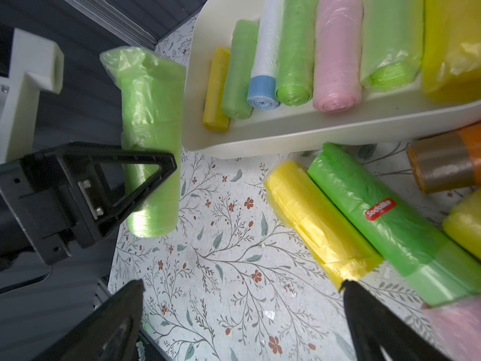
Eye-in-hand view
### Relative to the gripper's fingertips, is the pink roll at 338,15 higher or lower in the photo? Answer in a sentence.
The pink roll at 338,15 is higher in the photo.

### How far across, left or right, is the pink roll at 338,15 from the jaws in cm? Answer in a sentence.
Lining my fingers up with the pink roll at 338,15 takes a sideways move of 10.0 cm right.

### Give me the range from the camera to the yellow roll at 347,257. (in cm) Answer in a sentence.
The distance from the camera to the yellow roll at 347,257 is 17.7 cm.

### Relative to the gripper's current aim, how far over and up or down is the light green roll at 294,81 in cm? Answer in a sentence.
Pointing the fingers straight at the light green roll at 294,81 calls for a shift of 5.7 cm right and 7.5 cm up.

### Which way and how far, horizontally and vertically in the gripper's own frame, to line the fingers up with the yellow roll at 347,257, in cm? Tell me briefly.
Move 8.9 cm right and 5.0 cm down.

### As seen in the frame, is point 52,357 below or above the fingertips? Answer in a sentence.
Point 52,357 appears below the fingertips in the frame.

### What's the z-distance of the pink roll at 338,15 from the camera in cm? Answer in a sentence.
Measured from the camera, the pink roll at 338,15 is 21.8 cm away.

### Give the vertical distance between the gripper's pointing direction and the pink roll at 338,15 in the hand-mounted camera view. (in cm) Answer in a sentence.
According to the wrist camera, the pink roll at 338,15 sits relative to the claw's center line at 13.6 cm up.

